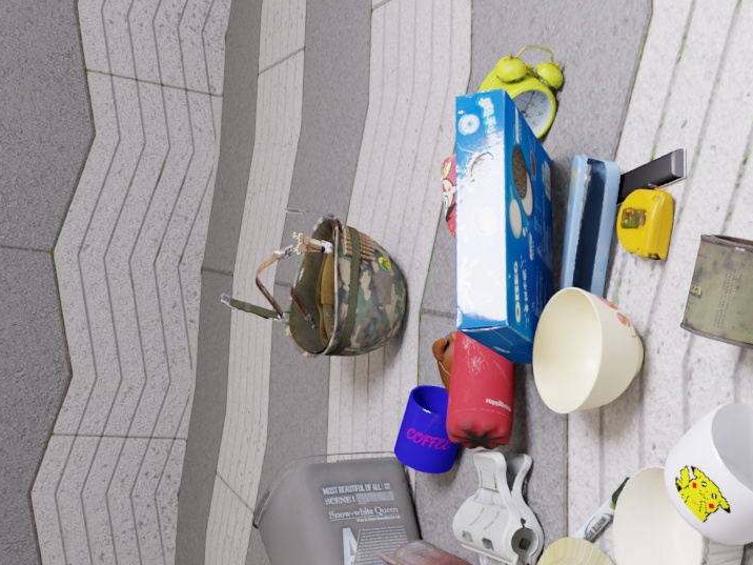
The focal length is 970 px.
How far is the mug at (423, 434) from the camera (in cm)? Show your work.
Edges: (427, 384), (427, 473)
Actual size ≈ 11.4 cm
Apparent size = 473 - 384 = 89 px
Distance from the camera = focal length × actual size / apparent size = 970 × 11.4 / 89 = 124.2 cm
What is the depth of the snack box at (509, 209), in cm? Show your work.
Edges: (504, 91), (503, 356)
Actual size ≈ 27.3 cm
Apparent size = √((504 - 503)² + (356 - 91)²) = 265 px
Distance from the camera = focal length × actual size / apparent size = 970 × 27.3 / 265 = 99.9 cm
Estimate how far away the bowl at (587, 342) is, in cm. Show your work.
Edges: (571, 287), (571, 413)
Actual size ≈ 12.0 cm
Apparent size = 413 - 287 = 126 px
Distance from the camera = focal length × actual size / apparent size = 970 × 12.0 / 126 = 92.4 cm
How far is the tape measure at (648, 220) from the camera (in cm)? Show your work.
Edges: (646, 188), (646, 258)
Actual size ≈ 6.6 cm
Apparent size = 258 - 188 = 70 px
Distance from the camera = focal length × actual size / apparent size = 970 × 6.6 / 70 = 91.5 cm
